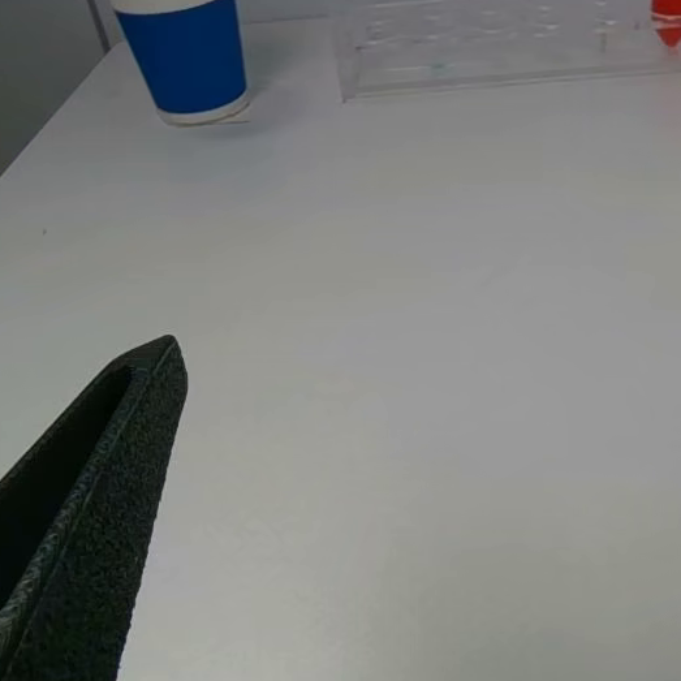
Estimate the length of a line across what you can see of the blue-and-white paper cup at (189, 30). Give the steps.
True size: about 6.8 cm
Endpoints: (125, 40), (240, 23)
Apparent size = sqrt((240 - 125)^2 + (40 - 23)^2) = 116 px
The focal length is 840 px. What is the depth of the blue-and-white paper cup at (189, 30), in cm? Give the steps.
Depth = focal length * true size / apparent size = 840 * 6.8 / 116 = 49.2 cm
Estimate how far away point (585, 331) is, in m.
0.342
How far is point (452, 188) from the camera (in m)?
0.444
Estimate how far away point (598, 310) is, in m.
0.350
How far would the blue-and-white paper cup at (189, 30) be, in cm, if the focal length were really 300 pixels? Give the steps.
Depth = focal length * true size / apparent size = 300 * 6.8 / 116 = 17.6 cm
